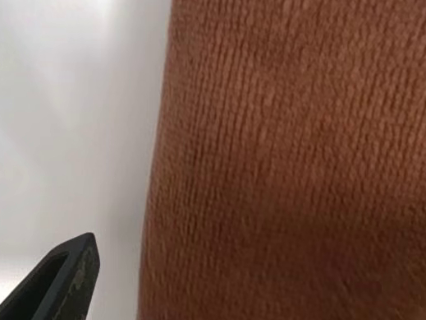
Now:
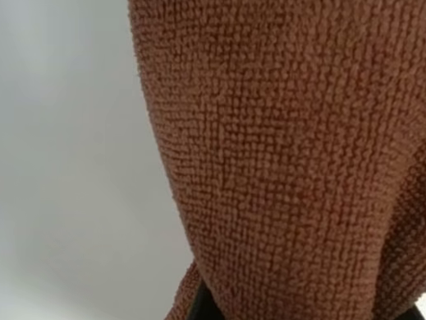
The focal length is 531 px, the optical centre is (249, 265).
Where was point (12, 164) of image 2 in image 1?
out of view
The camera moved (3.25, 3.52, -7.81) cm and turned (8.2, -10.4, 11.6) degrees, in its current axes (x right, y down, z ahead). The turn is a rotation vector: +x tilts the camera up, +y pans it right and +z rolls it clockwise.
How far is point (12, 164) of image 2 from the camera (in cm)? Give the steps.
Match in image 1: out of view, so can't triangulate
Depth ≈ 22.7 cm
